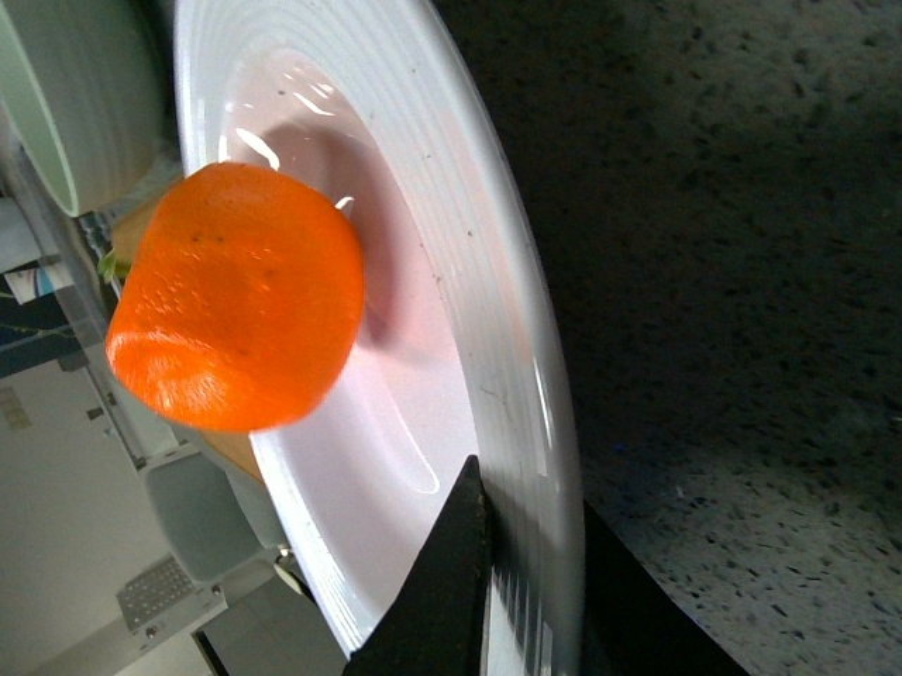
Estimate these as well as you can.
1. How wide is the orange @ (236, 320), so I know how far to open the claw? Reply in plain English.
Width-wise, the orange @ (236, 320) comes in at 5.5 cm.
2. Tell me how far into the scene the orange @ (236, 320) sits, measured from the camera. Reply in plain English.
The estimated depth of the orange @ (236, 320) from the camera is 12.6 cm.
